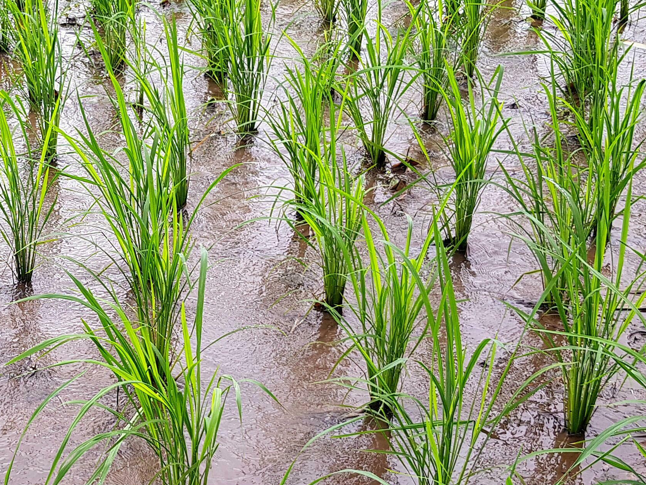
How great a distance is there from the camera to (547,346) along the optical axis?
2.64m

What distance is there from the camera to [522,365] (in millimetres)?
2604

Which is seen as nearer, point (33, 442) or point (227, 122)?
point (33, 442)

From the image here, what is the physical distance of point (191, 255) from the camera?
2.96 metres

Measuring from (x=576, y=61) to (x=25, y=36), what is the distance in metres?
1.64

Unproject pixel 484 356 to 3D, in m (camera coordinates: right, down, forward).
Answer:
(0.37, 0.27, 2.62)

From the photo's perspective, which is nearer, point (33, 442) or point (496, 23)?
point (33, 442)

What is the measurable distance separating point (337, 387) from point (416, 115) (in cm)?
143

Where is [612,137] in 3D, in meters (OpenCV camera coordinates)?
(0.66, -0.24, 2.67)

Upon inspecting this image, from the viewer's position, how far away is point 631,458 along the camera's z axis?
92.8 inches

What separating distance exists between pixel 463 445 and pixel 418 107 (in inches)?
64.7

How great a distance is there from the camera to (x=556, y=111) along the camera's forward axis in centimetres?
343

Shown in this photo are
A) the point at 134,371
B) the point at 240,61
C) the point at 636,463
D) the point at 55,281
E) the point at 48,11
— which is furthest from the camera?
the point at 48,11

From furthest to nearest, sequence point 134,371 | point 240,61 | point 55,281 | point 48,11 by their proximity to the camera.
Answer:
1. point 48,11
2. point 240,61
3. point 55,281
4. point 134,371

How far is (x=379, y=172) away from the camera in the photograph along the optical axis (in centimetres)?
333

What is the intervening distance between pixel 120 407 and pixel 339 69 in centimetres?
167

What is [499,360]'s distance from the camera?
2616 millimetres

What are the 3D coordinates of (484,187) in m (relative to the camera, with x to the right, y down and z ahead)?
(0.44, -0.15, 3.17)

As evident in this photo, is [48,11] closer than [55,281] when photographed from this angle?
No

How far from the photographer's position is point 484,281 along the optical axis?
114 inches

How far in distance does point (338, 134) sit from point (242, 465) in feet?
4.36

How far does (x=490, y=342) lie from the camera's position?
2720mm

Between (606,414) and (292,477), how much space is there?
2.27ft
